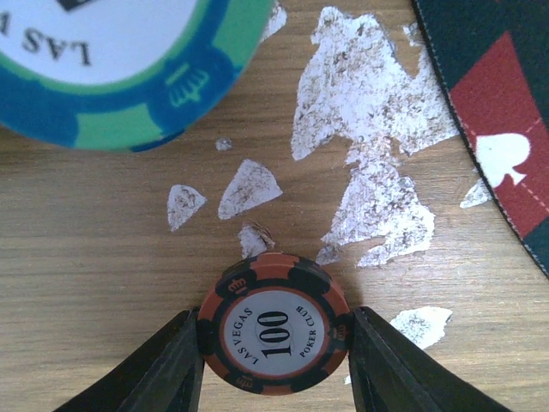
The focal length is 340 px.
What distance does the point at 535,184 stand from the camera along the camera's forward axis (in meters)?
0.082

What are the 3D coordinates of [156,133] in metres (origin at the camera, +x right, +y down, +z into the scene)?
(-0.013, -0.008, 0.036)

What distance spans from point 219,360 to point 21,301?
58mm

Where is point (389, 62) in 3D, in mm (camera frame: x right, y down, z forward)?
(27, -33, 76)

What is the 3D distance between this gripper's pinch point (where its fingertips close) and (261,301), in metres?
0.017

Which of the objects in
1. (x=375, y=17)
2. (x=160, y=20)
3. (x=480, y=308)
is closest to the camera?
(x=160, y=20)

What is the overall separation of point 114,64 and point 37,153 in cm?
6.2

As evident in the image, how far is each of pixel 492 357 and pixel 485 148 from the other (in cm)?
6.5

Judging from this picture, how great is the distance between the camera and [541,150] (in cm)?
8.0

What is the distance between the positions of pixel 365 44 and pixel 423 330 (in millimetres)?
79

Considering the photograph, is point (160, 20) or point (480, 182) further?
point (480, 182)

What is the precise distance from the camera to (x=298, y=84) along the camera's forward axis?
77 mm

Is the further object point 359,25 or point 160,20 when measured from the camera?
point 359,25

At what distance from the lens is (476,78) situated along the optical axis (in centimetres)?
7.5

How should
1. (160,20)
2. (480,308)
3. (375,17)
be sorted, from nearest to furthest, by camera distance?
(160,20) → (375,17) → (480,308)

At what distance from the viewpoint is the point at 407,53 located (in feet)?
0.248

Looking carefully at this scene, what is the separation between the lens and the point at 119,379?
2.31 inches

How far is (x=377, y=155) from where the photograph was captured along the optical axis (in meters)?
0.082

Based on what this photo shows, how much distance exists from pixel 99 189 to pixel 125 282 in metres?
0.026

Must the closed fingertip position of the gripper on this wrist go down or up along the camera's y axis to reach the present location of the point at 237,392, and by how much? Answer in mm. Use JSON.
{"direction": "down", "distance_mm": 22}

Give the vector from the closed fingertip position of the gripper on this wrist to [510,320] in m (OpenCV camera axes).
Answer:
(0.069, -0.002, 0.002)

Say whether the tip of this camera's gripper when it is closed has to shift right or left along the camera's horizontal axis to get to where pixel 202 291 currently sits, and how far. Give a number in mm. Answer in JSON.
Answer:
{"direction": "left", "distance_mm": 20}

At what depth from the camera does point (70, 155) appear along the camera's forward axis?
3.20 inches

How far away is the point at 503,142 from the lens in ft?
0.259

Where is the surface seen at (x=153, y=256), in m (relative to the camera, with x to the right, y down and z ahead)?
(-0.032, 0.012, 0.089)

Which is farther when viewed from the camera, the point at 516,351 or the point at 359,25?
the point at 516,351

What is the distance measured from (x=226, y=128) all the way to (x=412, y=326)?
0.249 feet
